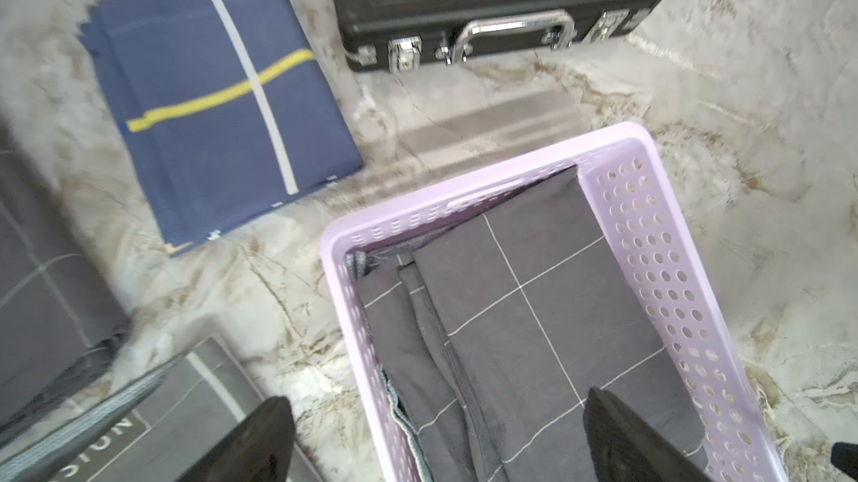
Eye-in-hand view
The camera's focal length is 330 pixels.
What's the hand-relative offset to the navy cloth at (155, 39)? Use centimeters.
left: 24.3cm / up: 8.5cm / forward: 25.5cm

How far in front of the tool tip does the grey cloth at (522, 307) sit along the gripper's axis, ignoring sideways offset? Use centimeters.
about 13.7cm

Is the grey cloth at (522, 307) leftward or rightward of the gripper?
right

